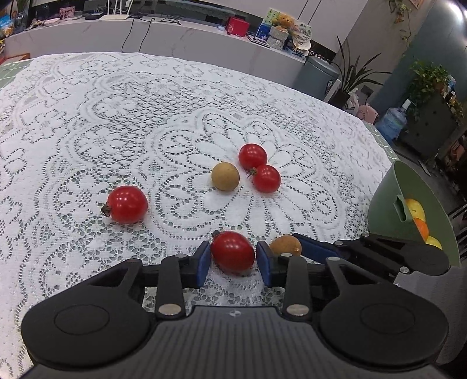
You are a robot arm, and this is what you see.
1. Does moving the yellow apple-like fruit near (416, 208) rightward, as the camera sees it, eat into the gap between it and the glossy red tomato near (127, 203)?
No
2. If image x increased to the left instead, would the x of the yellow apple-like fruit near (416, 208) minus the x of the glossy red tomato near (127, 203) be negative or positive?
Negative
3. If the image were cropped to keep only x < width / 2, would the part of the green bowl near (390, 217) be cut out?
Yes
